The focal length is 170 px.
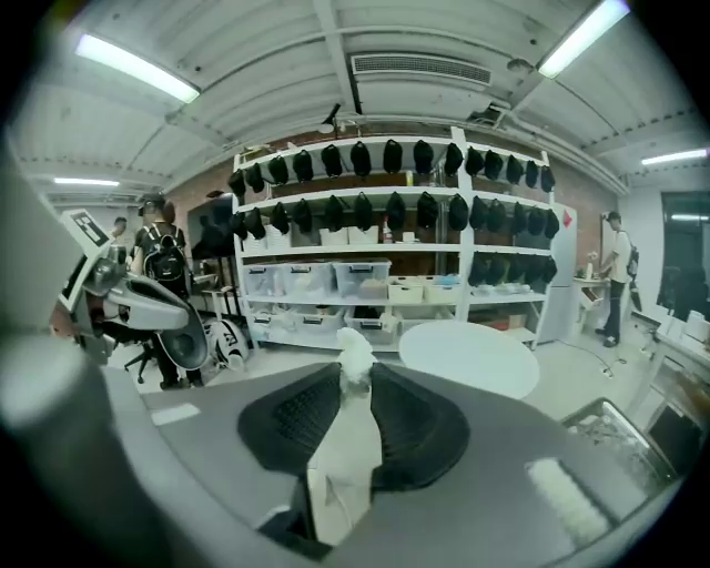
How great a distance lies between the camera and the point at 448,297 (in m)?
1.14

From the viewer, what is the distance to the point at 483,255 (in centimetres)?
112.8

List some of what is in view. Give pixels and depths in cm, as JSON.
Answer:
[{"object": "paper", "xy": [346, 438], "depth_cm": 76.6}]

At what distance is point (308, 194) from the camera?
3.970ft

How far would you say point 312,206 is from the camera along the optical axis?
142.1 centimetres

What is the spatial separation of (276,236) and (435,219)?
129.0 centimetres

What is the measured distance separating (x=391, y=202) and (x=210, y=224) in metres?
2.15

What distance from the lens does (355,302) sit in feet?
4.36

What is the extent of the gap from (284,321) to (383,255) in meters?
1.25

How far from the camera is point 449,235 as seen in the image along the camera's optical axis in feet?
5.50

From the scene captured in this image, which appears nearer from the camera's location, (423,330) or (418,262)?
(423,330)

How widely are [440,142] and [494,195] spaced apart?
588 millimetres

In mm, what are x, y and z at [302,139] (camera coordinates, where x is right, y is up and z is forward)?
(-700, 1883, 1708)

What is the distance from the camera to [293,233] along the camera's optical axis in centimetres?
137.0

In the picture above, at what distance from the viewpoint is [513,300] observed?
119.4cm

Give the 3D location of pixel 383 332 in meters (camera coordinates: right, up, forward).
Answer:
(0.214, -0.378, 1.324)

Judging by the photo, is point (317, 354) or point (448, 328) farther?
point (317, 354)

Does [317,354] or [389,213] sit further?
[317,354]
